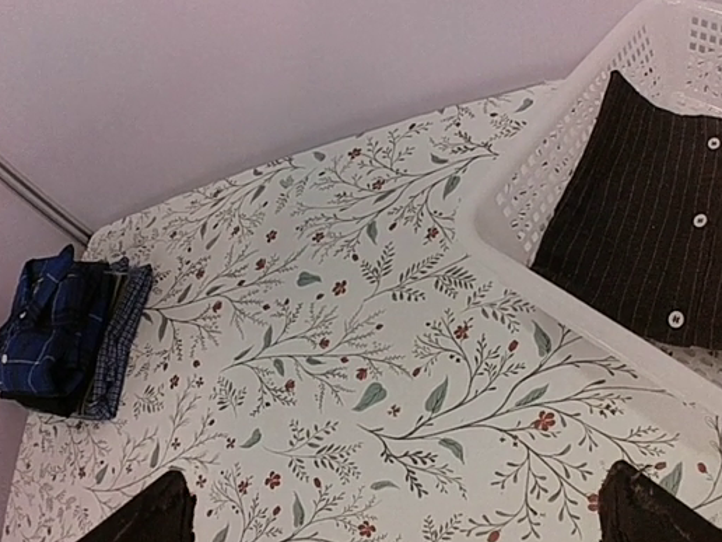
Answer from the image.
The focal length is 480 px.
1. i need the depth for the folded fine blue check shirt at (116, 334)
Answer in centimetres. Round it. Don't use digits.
Fifty-nine centimetres.
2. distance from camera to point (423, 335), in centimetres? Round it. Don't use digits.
Forty-one centimetres.
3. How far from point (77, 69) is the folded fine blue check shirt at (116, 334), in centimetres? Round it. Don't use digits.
Thirty-eight centimetres.
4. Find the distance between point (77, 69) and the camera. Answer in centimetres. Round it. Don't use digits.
Fifty-five centimetres.
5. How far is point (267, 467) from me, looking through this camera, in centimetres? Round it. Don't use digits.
Forty-one centimetres.
